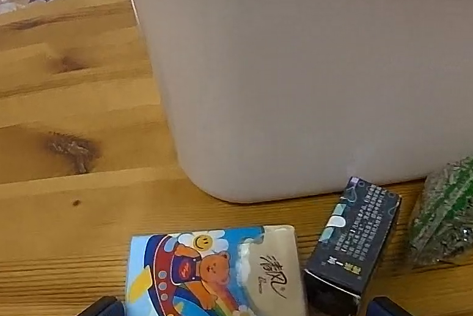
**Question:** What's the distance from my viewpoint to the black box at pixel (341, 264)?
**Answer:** About 0.162 m

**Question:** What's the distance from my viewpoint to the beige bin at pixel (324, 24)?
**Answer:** About 0.125 m

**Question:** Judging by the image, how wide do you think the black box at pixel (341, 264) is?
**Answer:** About 0.023 m

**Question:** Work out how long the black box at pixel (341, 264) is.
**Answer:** About 0.056 m

